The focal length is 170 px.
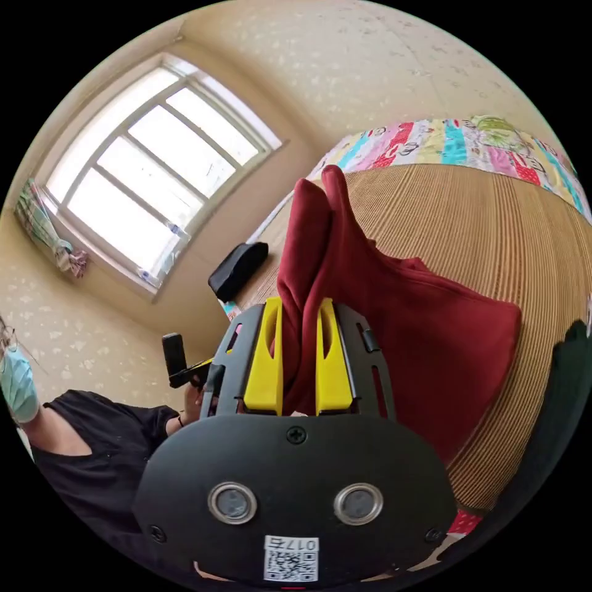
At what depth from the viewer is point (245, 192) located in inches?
51.54

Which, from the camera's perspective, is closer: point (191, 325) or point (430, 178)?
point (430, 178)

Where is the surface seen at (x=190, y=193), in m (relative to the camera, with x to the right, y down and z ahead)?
(-0.920, -0.952, 1.173)

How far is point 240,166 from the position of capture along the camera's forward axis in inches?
50.98

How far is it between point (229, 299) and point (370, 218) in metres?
0.68

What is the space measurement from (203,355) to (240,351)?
70.86 inches

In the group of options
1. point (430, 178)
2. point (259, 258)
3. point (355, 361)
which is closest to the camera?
point (355, 361)

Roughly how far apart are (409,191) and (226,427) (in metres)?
0.69

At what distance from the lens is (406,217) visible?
40.1 cm

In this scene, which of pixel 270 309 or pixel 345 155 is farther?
pixel 345 155

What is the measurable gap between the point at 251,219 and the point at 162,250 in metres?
0.85

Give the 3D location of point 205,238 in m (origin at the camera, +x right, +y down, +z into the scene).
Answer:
(-0.771, -0.544, 1.303)

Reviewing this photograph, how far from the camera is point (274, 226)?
3.020 ft

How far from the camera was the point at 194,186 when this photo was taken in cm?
118.5

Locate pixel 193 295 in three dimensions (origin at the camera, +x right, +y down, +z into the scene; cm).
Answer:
(-90.9, -5.9, 139.8)

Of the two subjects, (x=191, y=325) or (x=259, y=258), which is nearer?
(x=259, y=258)

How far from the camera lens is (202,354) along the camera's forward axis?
156.6 centimetres

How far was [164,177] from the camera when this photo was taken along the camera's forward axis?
1.01m

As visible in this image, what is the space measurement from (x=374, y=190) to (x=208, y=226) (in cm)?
130.1

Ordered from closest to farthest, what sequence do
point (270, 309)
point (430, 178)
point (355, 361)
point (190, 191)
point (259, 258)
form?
point (355, 361)
point (270, 309)
point (430, 178)
point (259, 258)
point (190, 191)

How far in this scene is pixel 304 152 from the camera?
1.33 m

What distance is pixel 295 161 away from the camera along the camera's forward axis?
1.35 meters

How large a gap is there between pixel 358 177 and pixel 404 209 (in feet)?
1.26
